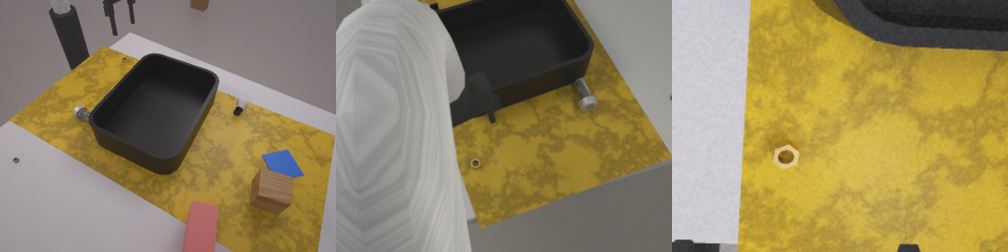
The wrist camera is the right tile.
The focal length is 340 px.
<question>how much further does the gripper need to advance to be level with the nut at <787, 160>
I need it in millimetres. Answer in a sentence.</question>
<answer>The approach-axis offset between the TCP and the nut at <787, 160> is 92 mm.</answer>
